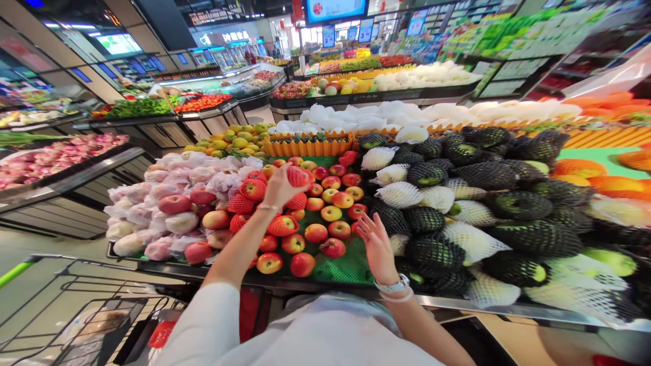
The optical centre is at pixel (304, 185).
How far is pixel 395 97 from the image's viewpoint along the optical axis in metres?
2.098

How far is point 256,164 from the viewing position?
66.2 cm

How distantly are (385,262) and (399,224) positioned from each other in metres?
0.162

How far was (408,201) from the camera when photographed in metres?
0.444

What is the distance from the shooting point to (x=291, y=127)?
3.050 ft

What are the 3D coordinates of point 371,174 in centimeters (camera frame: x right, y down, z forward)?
(24.5, -5.1, 58.5)

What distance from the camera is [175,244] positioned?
1.625ft

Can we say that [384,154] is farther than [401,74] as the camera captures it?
No

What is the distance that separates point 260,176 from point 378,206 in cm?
40.9

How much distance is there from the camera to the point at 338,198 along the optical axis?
50.4cm

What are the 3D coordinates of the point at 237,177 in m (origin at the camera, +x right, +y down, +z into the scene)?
(-0.242, -0.039, 0.578)

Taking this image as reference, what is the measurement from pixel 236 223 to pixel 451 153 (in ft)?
2.401

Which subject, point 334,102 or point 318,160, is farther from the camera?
point 334,102

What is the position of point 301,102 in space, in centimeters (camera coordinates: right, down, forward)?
(-3.6, -155.1, 224.6)

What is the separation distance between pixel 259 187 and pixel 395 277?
0.428 meters

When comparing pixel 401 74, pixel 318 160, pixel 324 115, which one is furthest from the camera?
pixel 401 74

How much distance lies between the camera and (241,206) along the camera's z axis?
1.662 feet

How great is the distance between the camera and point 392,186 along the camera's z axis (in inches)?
18.39

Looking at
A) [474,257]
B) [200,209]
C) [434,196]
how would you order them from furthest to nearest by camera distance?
1. [200,209]
2. [434,196]
3. [474,257]

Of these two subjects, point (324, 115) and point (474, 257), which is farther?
point (324, 115)

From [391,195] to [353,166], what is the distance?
29.6cm

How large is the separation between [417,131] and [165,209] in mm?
940

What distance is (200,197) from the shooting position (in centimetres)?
56.4
